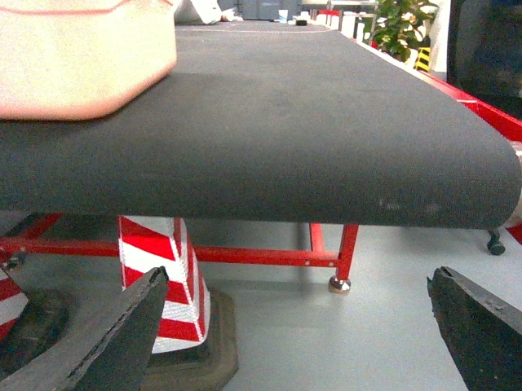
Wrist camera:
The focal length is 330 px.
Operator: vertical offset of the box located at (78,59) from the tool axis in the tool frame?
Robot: Up 3.6 centimetres.
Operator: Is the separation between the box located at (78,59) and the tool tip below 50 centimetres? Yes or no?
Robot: Yes.
